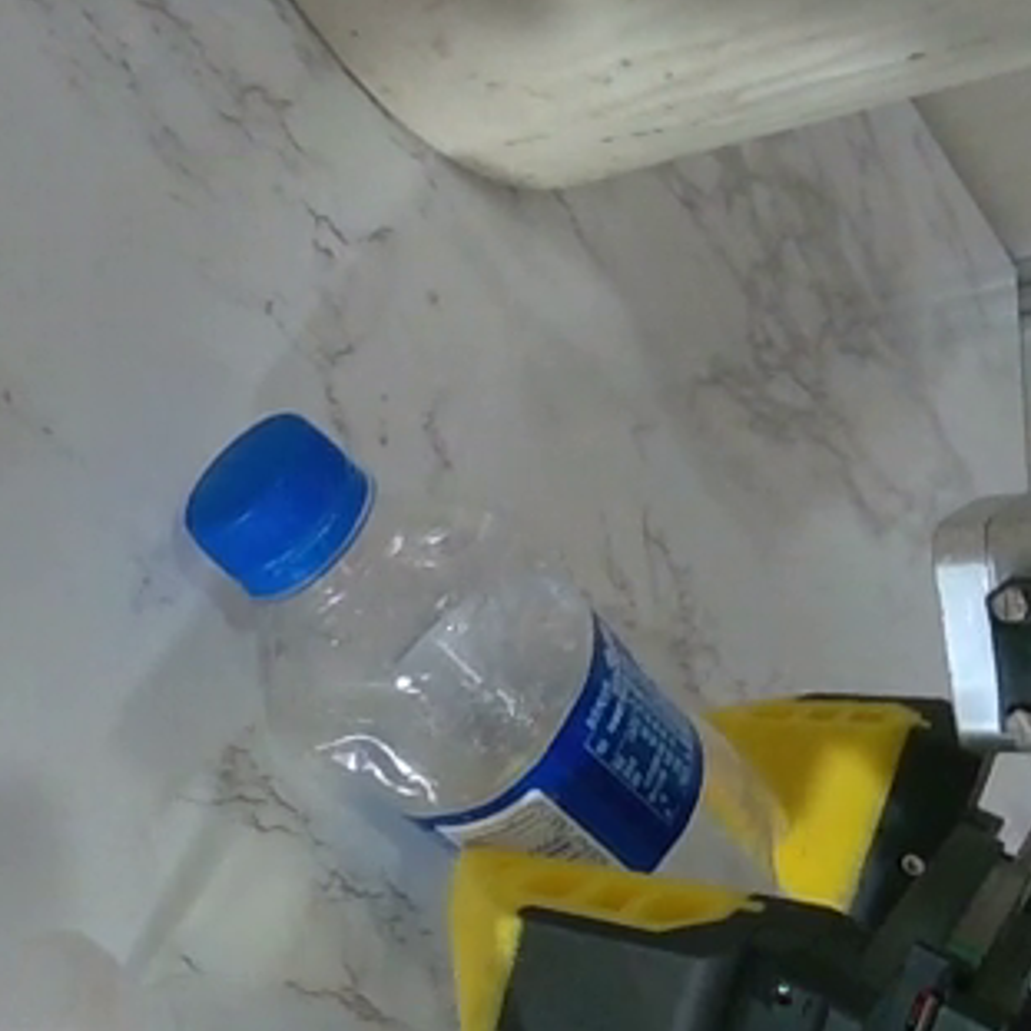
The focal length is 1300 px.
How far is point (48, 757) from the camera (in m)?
0.22
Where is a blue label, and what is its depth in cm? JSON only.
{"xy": [618, 767], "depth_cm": 24.4}
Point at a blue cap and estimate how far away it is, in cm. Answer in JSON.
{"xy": [280, 502], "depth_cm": 22.5}
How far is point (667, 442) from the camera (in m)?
0.41
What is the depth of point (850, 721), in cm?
30.4
